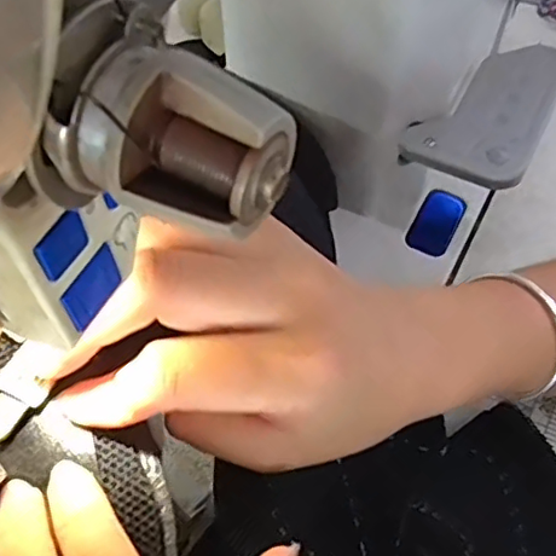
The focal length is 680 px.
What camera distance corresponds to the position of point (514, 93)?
38.9 centimetres

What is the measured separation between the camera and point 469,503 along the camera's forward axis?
328mm

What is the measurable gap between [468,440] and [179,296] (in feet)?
0.736

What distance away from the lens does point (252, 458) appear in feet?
0.687

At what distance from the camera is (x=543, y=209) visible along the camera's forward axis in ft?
1.506

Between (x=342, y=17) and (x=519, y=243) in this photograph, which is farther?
(x=519, y=243)

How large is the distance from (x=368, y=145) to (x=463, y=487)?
0.660 feet

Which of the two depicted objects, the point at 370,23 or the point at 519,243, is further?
the point at 519,243

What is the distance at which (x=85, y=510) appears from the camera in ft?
0.588

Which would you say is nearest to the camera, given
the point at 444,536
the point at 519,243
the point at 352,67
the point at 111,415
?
the point at 111,415

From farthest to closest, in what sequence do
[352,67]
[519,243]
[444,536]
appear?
[519,243]
[352,67]
[444,536]

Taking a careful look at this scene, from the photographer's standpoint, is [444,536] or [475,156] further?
[475,156]

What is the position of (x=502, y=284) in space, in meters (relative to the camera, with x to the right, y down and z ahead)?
(0.095, 0.003, 0.282)

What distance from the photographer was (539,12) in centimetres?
56.3

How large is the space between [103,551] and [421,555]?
0.193 m

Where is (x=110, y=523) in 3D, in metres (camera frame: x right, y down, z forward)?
(-0.043, 0.063, 0.176)

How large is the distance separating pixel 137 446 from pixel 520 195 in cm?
35.4

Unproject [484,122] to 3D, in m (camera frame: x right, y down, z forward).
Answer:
(0.117, -0.087, 0.380)

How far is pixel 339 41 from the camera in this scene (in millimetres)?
354

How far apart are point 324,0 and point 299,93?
6.5cm

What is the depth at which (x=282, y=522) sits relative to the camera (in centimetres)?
23.8

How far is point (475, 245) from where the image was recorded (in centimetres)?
45.0
